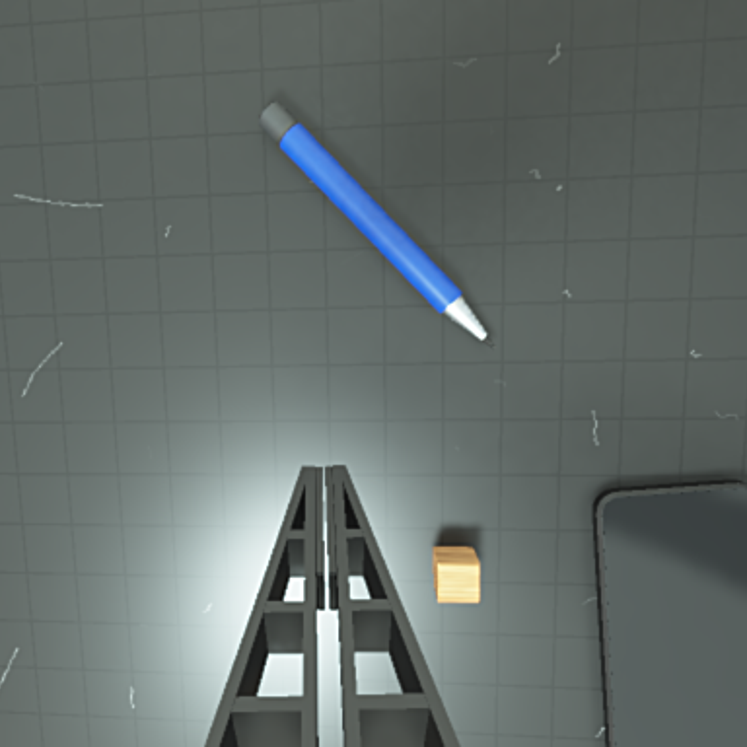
Query: how far the marker from gripper fingers
Roughly is fine. Tell me briefly.
Result: roughly 137 mm
Query: Figure out whether the block lies left or right of the hand. Tell me briefly.
Result: Right!
Query: How far am I from the phone, measured at the fingertips? Roughly is fine. Tell me briefly.
Result: Around 215 mm to the phone.
Query: gripper has to go right for the spot at (x=605, y=707)?
Result: yep
Query: Tool tip moves 34 mm along its heading. Still short of the block afterwards?
Result: yep
